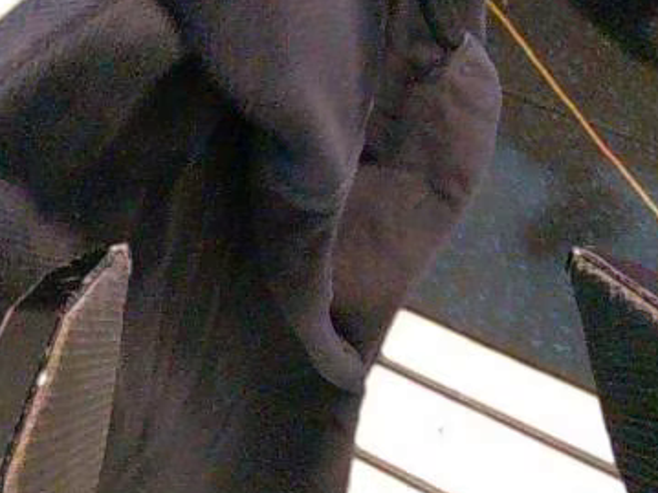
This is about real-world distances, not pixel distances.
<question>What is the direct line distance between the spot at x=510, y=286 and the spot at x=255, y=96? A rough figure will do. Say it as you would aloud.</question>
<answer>Ninety-two centimetres</answer>
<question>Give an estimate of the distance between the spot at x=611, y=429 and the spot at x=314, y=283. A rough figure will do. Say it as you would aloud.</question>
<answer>Nine centimetres</answer>
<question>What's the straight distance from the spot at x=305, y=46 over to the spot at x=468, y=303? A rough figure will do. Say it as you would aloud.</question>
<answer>Eighty-nine centimetres</answer>
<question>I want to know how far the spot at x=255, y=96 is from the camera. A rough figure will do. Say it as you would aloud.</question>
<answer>Twelve centimetres</answer>
